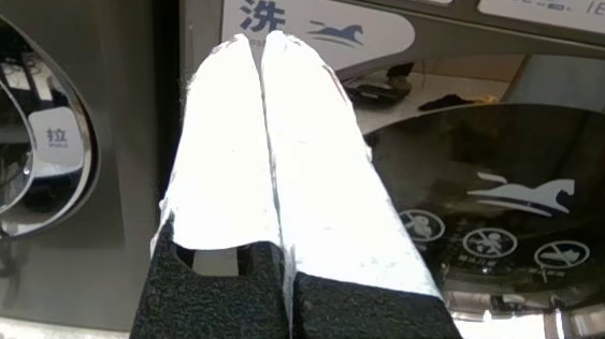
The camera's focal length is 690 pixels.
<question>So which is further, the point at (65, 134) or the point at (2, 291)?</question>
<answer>The point at (2, 291).</answer>
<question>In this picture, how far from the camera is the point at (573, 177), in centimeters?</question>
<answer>68.3 cm.</answer>
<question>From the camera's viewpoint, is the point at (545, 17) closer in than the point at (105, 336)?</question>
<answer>Yes.</answer>
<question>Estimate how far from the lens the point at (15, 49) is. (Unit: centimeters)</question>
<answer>63.5 cm.</answer>
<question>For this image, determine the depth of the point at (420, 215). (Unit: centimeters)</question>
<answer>74.7 cm.</answer>
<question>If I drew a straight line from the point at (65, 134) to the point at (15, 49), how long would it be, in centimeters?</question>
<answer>13.1 cm.</answer>
